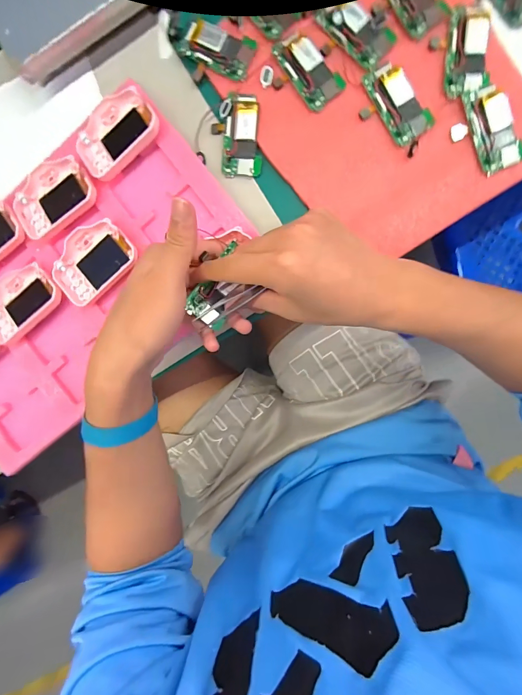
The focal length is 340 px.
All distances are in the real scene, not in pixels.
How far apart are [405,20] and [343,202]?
0.534ft

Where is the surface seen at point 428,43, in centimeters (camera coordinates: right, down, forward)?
(15.0, -27.2, 30.4)

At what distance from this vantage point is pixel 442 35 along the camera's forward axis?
0.30 m

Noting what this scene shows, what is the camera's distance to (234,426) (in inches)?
19.70

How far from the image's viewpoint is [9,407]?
362 millimetres

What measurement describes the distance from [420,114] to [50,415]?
0.47 meters

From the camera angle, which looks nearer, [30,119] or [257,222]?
[257,222]

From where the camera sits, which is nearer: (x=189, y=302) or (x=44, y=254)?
(x=189, y=302)

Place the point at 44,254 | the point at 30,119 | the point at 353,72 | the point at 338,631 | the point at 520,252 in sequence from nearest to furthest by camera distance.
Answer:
the point at 338,631 → the point at 353,72 → the point at 44,254 → the point at 30,119 → the point at 520,252

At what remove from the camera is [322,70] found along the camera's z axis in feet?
1.02

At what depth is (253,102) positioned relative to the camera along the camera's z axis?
1.049 feet

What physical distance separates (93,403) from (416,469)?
0.36 m

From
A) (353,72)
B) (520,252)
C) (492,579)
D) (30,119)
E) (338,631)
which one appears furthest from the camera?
(520,252)

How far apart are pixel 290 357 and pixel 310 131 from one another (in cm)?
28.0

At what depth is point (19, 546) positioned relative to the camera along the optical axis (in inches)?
47.70

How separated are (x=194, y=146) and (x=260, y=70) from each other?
9.1 cm

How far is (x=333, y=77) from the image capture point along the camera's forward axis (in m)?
0.31

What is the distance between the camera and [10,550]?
3.915ft

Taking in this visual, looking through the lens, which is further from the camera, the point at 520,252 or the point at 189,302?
the point at 520,252

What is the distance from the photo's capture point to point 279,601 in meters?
0.27

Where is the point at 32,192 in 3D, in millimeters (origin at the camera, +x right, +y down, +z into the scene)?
(-232, -158, 342)

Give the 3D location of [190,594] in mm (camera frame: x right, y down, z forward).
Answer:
(-69, 242, 324)

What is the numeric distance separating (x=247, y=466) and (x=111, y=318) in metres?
0.31
